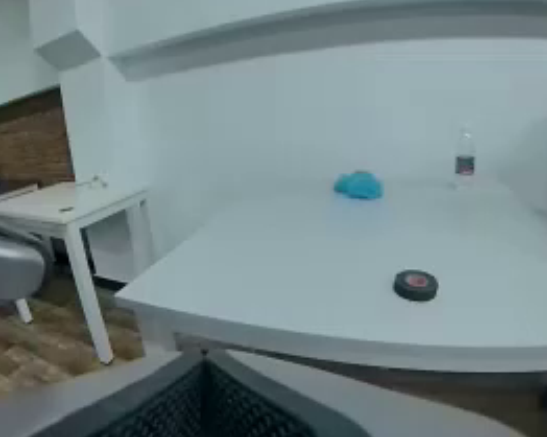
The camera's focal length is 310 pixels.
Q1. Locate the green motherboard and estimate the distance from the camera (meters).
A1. Not in view.

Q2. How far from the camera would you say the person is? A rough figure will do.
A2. Not in view.

Q3. How far away does the tape sit from the point where this was shot? A rough figure will do.
A3. Around 0.5 m.

